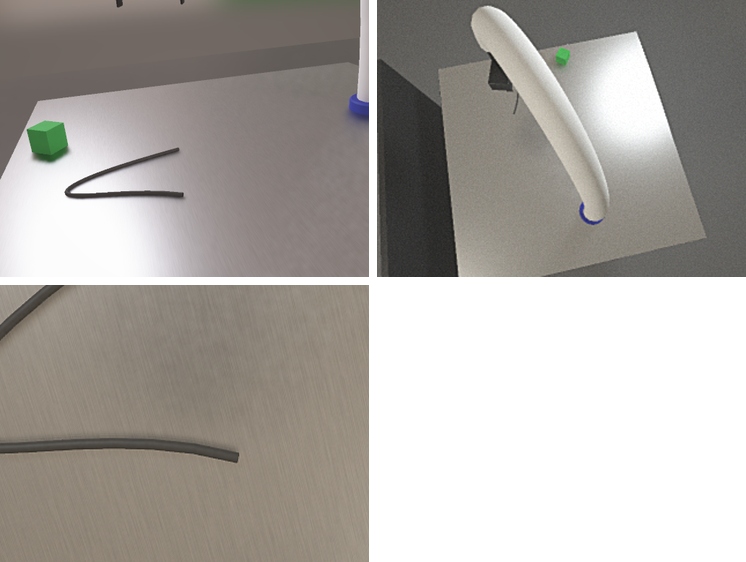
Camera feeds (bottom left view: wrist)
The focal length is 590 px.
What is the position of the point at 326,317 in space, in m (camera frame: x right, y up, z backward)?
(0.076, 0.056, -0.317)

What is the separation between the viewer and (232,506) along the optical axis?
1.111 feet

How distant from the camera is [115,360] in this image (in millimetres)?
322

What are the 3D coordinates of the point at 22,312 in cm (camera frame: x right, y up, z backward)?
(-8.6, 5.9, -31.1)

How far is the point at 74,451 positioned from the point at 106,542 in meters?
0.057

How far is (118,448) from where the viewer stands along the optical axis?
1.071 ft

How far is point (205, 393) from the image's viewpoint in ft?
1.068

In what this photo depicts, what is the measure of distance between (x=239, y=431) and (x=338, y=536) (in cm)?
8.4

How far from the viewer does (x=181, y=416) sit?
1.077ft

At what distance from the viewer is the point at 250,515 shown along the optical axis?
340 mm

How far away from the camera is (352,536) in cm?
34.2

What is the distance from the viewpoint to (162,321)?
318mm

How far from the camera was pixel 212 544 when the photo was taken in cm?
34.3

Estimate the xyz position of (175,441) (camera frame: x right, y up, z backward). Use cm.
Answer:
(-0.5, -1.0, -32.8)
